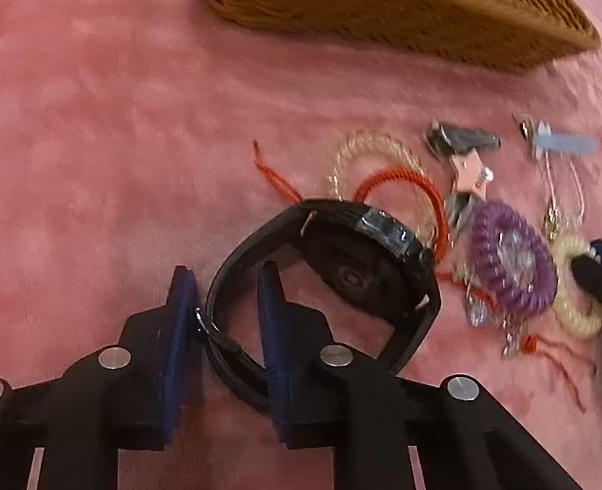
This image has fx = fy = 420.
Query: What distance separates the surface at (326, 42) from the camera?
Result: Somewhere near 0.190 m.
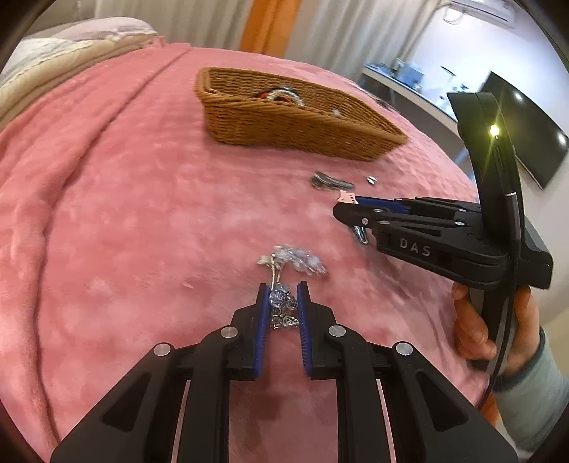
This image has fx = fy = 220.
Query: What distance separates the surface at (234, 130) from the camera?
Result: Somewhere near 0.197 m.
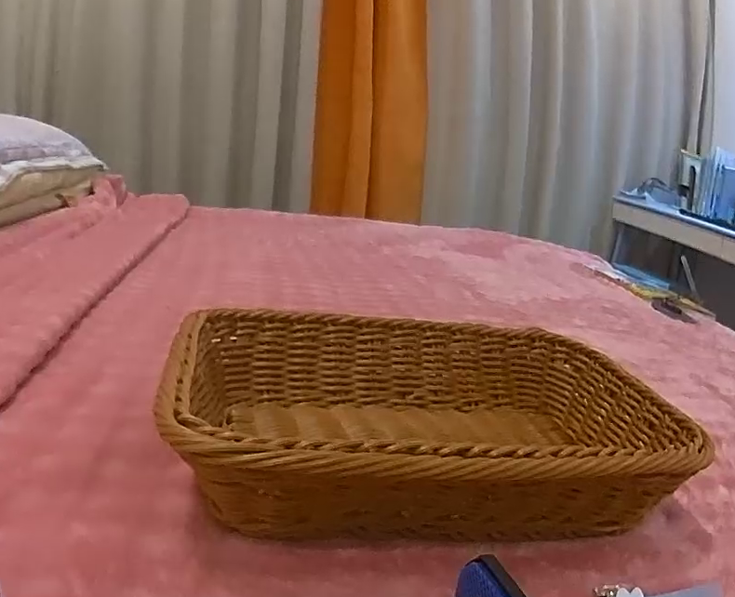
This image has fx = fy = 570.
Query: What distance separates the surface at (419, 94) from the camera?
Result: Somewhere near 2.061 m.
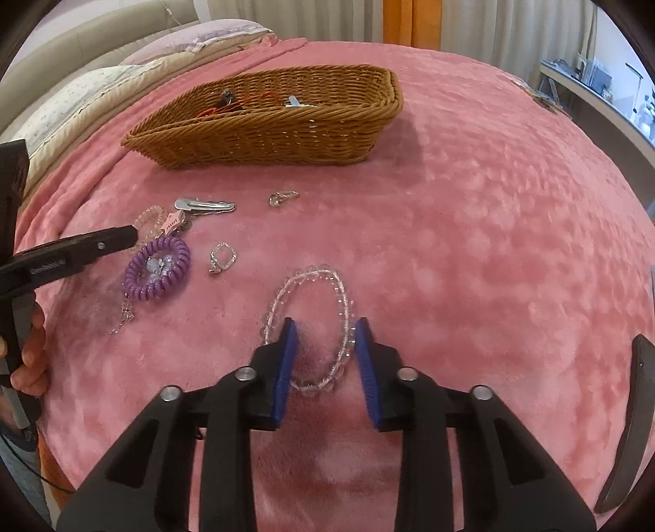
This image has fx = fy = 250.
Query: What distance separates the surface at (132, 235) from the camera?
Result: Somewhere near 0.156 m.
